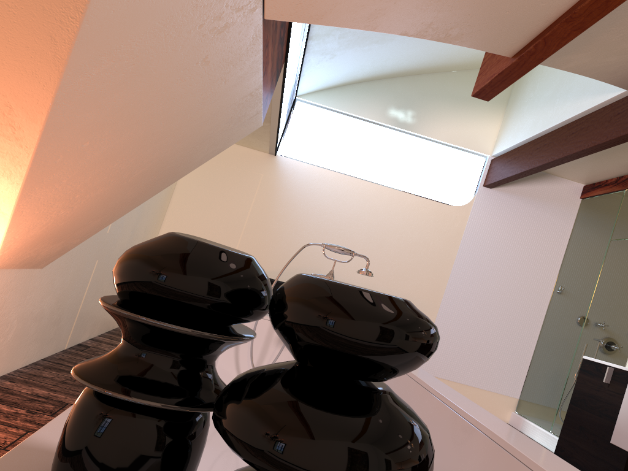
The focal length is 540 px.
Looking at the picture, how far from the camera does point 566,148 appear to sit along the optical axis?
13.1 ft

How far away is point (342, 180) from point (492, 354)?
2.28m

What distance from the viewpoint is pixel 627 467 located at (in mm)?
1931

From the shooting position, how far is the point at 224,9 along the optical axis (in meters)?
1.43

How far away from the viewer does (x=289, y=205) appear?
5.25 m

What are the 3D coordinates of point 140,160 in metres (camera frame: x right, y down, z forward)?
(-0.67, -0.38, 2.11)

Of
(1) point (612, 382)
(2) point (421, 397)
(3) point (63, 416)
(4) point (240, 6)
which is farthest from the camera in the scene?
(1) point (612, 382)

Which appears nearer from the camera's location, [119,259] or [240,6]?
[119,259]

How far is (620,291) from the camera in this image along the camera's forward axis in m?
4.45

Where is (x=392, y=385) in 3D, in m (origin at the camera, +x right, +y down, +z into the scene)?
(0.27, 0.44, 1.88)

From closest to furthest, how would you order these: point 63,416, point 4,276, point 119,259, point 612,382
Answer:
point 119,259
point 63,416
point 612,382
point 4,276

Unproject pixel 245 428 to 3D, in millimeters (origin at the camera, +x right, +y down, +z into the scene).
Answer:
(-41, 103, 325)

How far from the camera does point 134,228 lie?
419cm

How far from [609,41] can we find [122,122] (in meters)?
2.18

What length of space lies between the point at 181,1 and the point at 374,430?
1220 millimetres

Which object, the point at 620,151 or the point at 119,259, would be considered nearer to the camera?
the point at 119,259

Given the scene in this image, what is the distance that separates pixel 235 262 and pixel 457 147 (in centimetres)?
540

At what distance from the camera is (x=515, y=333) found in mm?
5437

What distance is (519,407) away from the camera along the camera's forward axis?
539cm

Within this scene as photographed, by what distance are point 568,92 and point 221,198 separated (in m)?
3.11

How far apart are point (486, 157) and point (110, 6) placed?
4.89 m

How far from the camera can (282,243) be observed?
5232mm

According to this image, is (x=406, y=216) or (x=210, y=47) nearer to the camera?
(x=210, y=47)
